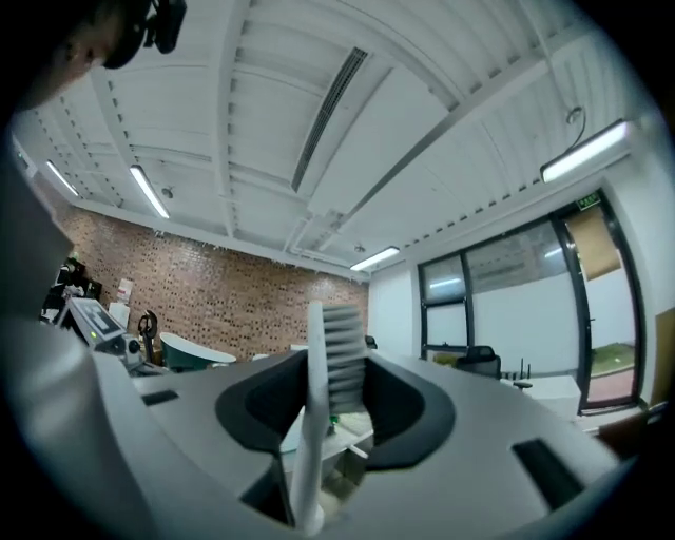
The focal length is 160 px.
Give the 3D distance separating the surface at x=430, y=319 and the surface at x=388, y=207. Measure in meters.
2.3 m
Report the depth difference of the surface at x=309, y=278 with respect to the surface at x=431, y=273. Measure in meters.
0.7 m
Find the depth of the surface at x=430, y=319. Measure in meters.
2.8 m
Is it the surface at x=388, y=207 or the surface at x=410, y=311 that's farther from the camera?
the surface at x=410, y=311
